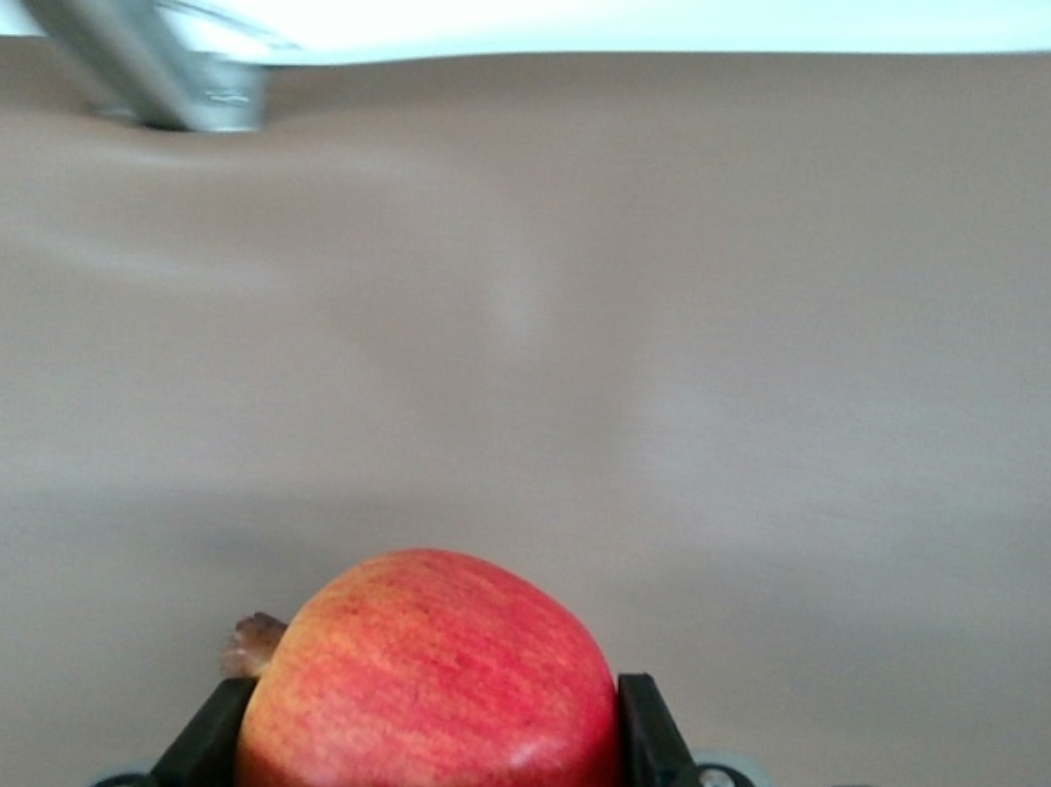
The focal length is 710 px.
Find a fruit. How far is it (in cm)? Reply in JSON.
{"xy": [430, 727], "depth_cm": 11.2}
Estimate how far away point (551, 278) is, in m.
0.35
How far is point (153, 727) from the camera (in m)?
0.34
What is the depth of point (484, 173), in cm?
35.5
